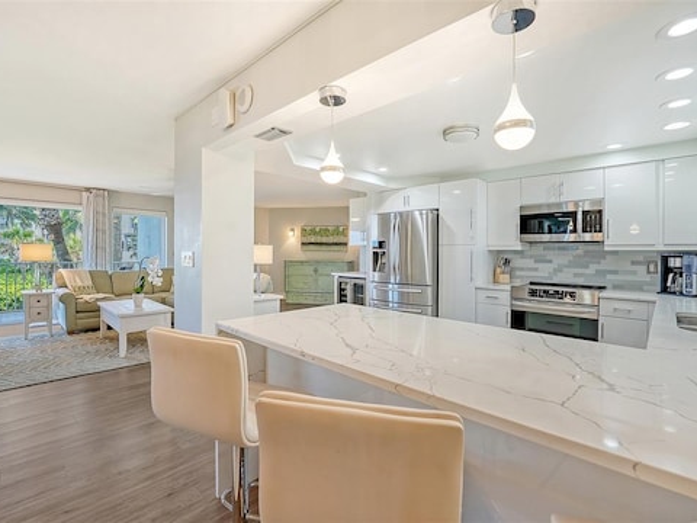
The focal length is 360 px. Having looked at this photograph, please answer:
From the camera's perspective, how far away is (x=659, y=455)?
2.01ft

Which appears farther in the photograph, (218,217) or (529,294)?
(529,294)

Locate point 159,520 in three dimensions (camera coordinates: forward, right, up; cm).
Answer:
(164, -86, -117)

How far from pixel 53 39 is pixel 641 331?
4464 millimetres

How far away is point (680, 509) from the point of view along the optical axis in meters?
0.76

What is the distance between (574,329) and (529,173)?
172 centimetres

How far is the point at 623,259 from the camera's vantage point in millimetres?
3523

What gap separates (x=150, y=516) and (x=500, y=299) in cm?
337

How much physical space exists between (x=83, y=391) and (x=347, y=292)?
3.25 m

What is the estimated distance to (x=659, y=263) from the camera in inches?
131

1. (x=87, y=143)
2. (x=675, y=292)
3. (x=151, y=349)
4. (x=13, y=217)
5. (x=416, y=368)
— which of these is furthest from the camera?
(x=13, y=217)

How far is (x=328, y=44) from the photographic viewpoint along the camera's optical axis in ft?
5.24

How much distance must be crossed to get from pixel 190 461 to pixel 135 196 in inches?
256

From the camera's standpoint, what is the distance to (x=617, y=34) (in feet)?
5.26

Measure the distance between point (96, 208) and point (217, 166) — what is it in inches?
209

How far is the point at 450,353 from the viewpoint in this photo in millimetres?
1260

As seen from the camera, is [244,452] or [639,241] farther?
[639,241]

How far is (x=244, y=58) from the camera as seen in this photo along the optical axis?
6.67 feet

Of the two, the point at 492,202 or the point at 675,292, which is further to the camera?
the point at 492,202

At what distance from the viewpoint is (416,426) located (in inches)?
24.8

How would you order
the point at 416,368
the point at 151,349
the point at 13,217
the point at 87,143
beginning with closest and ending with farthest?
1. the point at 416,368
2. the point at 151,349
3. the point at 87,143
4. the point at 13,217

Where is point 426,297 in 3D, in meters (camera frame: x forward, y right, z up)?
(4.20, 0.91, -0.42)

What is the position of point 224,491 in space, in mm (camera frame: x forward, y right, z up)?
(1797, -616, -1144)
